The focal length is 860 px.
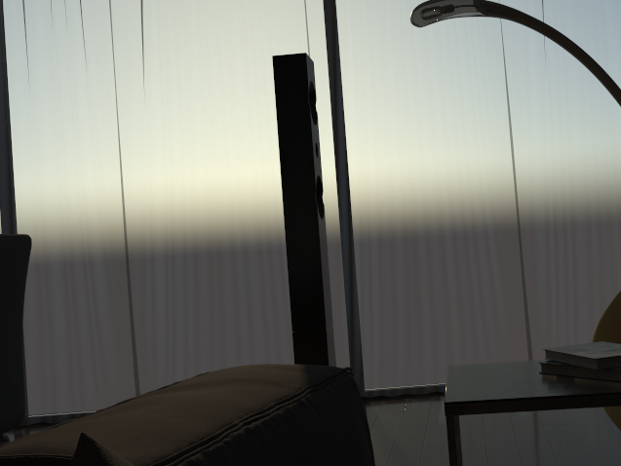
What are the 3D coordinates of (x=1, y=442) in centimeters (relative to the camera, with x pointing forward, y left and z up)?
(455, 156, -106)

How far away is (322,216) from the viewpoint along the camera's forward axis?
1856mm

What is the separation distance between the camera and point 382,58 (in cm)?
475

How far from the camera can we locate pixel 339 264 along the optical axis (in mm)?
4822

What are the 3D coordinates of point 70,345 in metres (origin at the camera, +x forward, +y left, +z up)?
(4.94, 1.33, -0.63)

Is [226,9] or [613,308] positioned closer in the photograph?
[613,308]

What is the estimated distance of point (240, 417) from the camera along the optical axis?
42.7 inches

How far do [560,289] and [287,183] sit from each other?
129 inches

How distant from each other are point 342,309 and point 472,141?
1.19 m

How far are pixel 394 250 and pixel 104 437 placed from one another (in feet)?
12.7

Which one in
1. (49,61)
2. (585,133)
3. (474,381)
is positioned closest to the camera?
(474,381)

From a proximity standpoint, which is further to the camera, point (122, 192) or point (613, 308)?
point (122, 192)

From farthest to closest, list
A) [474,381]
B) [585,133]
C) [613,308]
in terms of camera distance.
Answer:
[585,133]
[613,308]
[474,381]

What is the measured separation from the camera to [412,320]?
15.6ft

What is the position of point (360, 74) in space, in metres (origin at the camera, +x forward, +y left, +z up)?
(4.80, -0.28, 0.89)

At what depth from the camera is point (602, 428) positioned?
3593 millimetres

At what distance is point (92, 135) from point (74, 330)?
1086 millimetres

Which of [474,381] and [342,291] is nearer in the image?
[474,381]

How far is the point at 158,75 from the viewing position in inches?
193

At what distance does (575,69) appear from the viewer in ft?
15.4

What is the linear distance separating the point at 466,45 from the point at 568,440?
2282 millimetres

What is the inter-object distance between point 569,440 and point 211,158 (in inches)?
98.0

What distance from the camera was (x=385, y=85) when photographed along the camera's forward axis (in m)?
4.74
